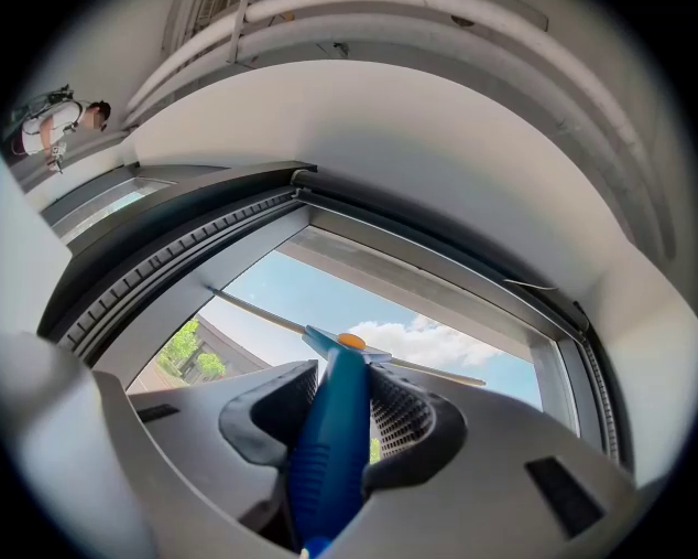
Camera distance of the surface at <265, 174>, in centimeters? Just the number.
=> 22.4
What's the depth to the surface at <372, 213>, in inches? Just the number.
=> 9.7
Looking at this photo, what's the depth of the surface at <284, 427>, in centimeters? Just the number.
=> 6.2
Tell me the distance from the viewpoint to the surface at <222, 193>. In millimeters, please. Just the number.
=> 169
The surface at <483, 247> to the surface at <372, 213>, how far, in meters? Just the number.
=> 0.201
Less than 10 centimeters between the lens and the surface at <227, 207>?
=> No
